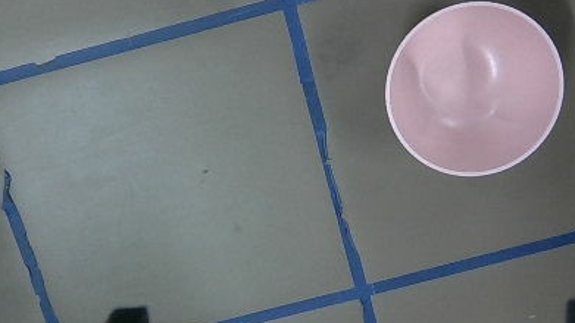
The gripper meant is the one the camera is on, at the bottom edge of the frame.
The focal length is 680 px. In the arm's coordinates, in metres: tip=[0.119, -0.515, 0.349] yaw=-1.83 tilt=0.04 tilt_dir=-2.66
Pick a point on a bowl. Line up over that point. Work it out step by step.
Bowl: at (474, 85)
Spot straight below the gripper: (310, 88)
Offset right in the image ≈ 0.122 m
Offset up in the image ≈ 0.000 m
Image right, in the arm's axes = (cos(yaw), sin(yaw)) = (cos(-1.83), sin(-1.83)) = (-0.256, -0.967)
Image up, in the arm's axes = (-sin(yaw), cos(yaw)) = (0.967, -0.256)
Move = offset right × image right + offset up × image up = 0.122 × (-0.256, -0.967) + 0.000 × (0.967, -0.256) = (-0.031, -0.118) m
Goal = tip + move = (0.119, -0.515) + (-0.031, -0.118) = (0.088, -0.633) m
Length of the move = √((-0.031)² + (-0.118)²) = 0.122 m
Already lined up (within 0.02 m)? 0.122 ≥ 0.02, so no
